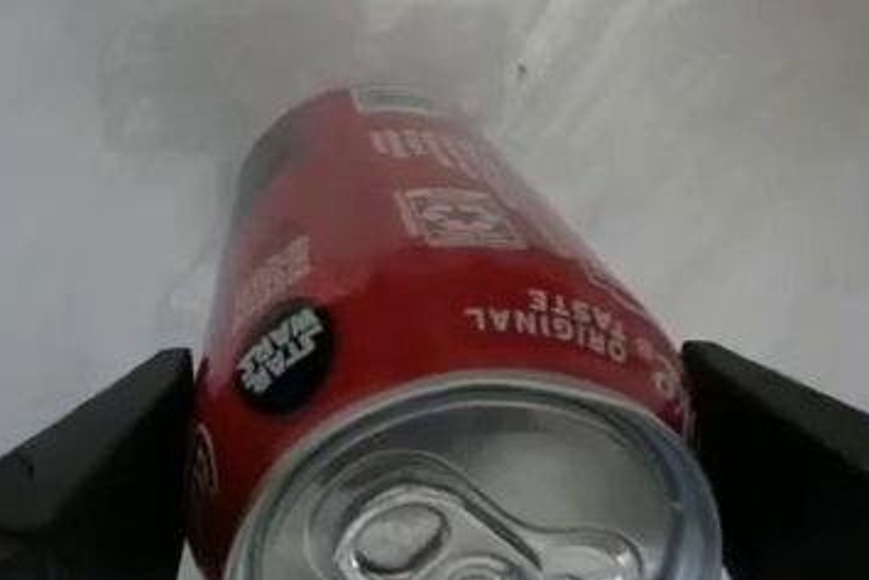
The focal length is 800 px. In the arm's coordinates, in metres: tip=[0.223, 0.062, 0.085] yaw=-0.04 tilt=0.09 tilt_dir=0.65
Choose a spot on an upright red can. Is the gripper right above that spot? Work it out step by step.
Upright red can: at (419, 316)
Going straight down, the gripper lands at: (447, 401)
Offset right in the image ≈ -0.007 m
Offset up in the image ≈ 0.022 m
Image right, in the arm's axes = (cos(yaw), sin(yaw)) = (cos(-0.04), sin(-0.04)) = (0.999, -0.040)
Image up, in the arm's axes = (-sin(yaw), cos(yaw)) = (0.040, 0.999)
Move = offset right × image right + offset up × image up = -0.007 × (0.999, -0.040) + 0.022 × (0.040, 0.999) = (-0.006, 0.022) m
New position = tip + move = (0.223, 0.062) + (-0.006, 0.022) = (0.217, 0.084) m
Distance to move = √((-0.006)² + 0.022²) = 0.023 m
Lined up (within 0.02 m)? 0.023 ≥ 0.02, so no
